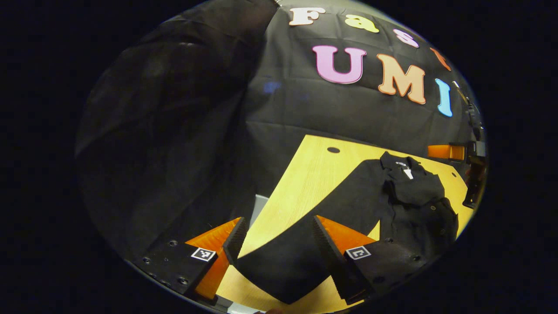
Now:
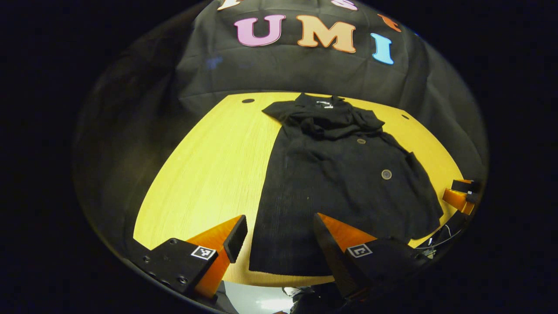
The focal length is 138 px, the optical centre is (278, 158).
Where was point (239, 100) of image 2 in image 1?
[324, 147]
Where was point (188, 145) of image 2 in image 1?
[288, 197]
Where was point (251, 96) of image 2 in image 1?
[334, 144]
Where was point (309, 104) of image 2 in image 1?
[394, 166]
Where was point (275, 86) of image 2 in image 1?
[349, 133]
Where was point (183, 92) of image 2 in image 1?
[252, 115]
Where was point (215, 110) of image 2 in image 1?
[302, 152]
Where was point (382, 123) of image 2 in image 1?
[444, 188]
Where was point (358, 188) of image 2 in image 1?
[428, 246]
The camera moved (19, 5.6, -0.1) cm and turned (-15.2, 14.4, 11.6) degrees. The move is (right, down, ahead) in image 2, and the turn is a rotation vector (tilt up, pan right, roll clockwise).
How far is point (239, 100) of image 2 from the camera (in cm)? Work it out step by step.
In image 1: (324, 147)
Lens distortion: too large to triangulate
Estimated depth ≈ 52.3 cm
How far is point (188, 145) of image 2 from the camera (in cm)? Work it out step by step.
In image 1: (288, 197)
Lens distortion: too large to triangulate
Estimated depth ≈ 29.7 cm
